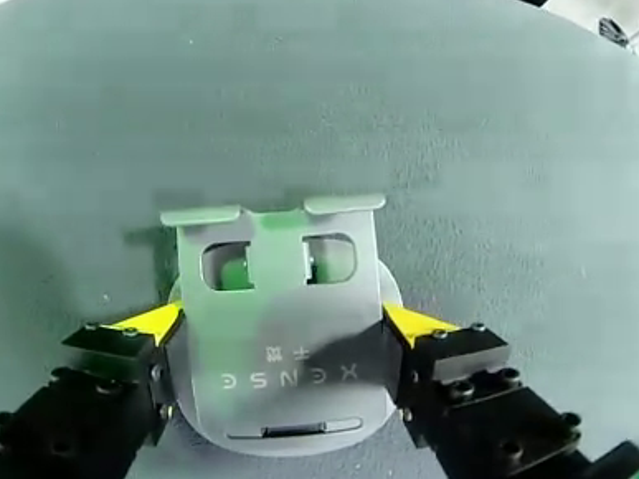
Estimate depth: point (364, 346).
(A) 101 mm
(B) 369 mm
(C) 193 mm
(A) 101 mm
What's the length of the vector from point (364, 346) to point (160, 4)?
(A) 216 mm
(B) 154 mm
(B) 154 mm
camera to point (278, 390) distance pls
(A) 162 mm
(B) 97 mm
(C) 268 mm
(B) 97 mm
